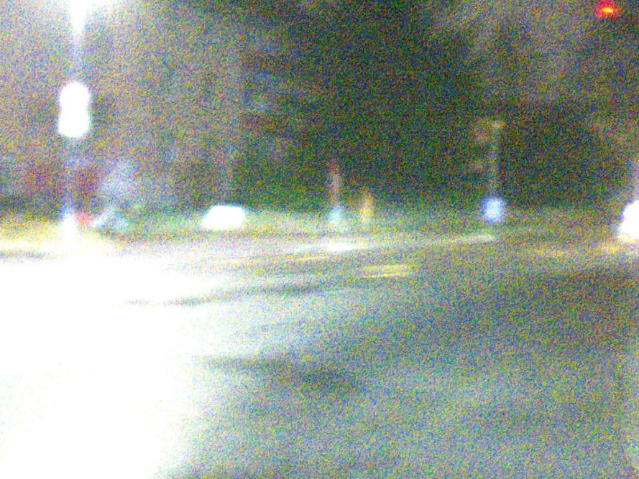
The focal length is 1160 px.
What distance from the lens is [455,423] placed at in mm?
7550

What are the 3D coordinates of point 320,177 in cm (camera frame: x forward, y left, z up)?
(5303, -5, 274)

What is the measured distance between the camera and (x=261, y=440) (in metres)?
7.09

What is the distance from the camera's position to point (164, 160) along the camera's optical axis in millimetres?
47858

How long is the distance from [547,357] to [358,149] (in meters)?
40.7

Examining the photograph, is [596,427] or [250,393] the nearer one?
[596,427]

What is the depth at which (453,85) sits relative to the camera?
54519 millimetres

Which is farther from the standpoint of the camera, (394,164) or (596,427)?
(394,164)

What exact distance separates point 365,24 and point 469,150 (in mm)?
7394

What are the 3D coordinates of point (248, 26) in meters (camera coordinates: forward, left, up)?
(54.41, 3.36, 9.60)

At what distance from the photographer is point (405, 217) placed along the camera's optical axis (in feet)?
144

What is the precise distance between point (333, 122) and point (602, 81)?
57.8 feet

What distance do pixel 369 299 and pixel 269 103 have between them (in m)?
42.3

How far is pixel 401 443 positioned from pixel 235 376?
258 cm

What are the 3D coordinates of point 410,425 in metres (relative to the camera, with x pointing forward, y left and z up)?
(7.37, -0.58, -1.12)

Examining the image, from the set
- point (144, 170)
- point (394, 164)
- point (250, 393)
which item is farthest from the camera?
point (394, 164)

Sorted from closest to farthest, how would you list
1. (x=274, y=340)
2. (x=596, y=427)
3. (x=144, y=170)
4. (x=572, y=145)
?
(x=596, y=427), (x=274, y=340), (x=144, y=170), (x=572, y=145)

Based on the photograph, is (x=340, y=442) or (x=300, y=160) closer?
(x=340, y=442)

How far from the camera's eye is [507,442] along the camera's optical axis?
7130 mm

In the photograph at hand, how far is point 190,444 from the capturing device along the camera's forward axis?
6747 mm

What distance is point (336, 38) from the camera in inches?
2103

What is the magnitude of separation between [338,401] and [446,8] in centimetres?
4520

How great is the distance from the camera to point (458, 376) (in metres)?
9.53
